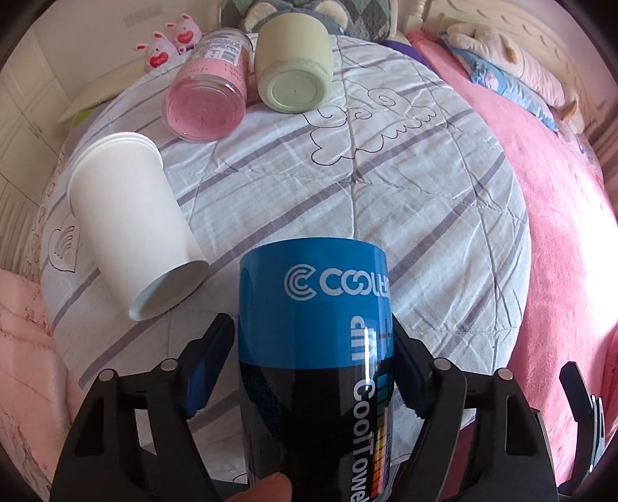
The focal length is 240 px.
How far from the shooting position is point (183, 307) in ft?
0.42

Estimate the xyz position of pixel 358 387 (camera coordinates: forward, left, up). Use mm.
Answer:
(64, -17, -41)

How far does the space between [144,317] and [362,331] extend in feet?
0.36

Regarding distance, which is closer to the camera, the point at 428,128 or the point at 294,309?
the point at 294,309

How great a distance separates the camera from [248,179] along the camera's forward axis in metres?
0.16

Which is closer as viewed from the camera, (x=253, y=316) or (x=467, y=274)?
(x=253, y=316)

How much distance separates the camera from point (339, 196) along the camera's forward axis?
153 millimetres

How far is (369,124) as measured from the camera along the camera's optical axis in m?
0.18

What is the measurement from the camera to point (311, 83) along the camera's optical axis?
0.15 meters

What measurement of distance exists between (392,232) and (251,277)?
99mm

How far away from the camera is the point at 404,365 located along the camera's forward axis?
0.258 feet

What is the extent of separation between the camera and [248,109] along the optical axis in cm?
18.3

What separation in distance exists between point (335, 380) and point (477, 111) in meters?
0.76

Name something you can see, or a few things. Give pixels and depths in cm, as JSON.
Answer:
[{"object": "white paper cup", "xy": [135, 232], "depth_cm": 8.9}, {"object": "blue-and-black cup", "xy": [315, 348], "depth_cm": 6.7}]

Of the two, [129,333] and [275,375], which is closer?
[275,375]

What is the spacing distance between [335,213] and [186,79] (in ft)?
0.47

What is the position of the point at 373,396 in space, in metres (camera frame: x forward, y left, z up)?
(0.066, -0.023, -0.047)

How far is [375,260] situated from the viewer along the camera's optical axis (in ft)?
0.27
